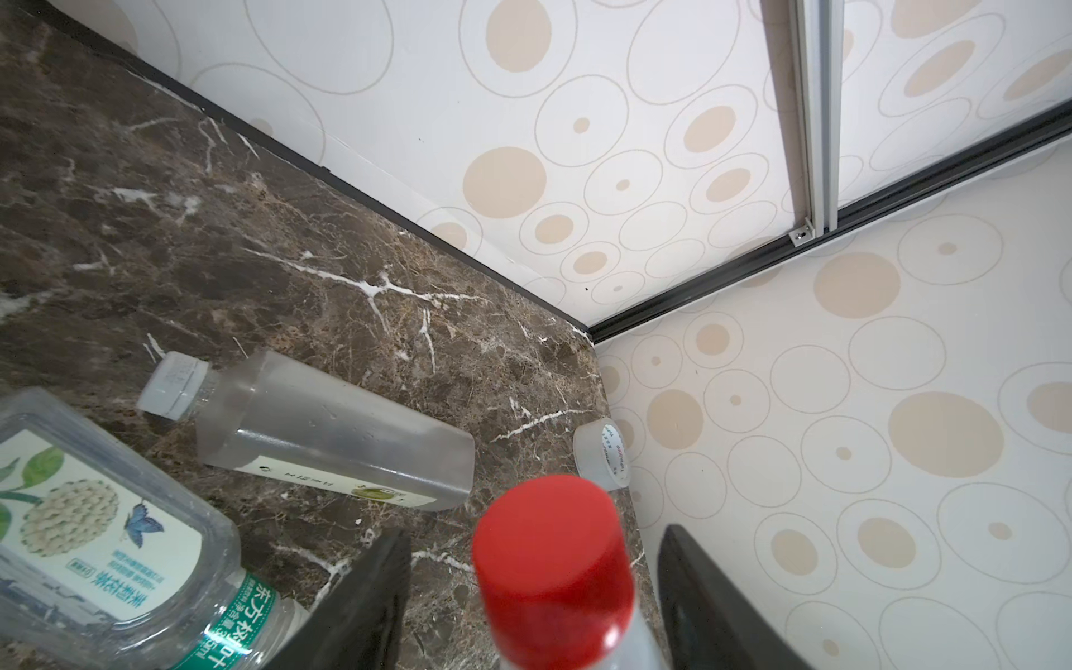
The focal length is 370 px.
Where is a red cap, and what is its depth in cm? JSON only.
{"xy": [549, 540], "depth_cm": 8.4}
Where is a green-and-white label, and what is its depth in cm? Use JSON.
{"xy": [273, 468], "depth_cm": 21.4}
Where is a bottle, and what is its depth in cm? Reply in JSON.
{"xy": [288, 424], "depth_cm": 21.1}
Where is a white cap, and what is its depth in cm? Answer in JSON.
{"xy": [169, 392], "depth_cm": 18.7}
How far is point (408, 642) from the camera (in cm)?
27.2
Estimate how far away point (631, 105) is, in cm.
40.3
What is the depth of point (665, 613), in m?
0.09
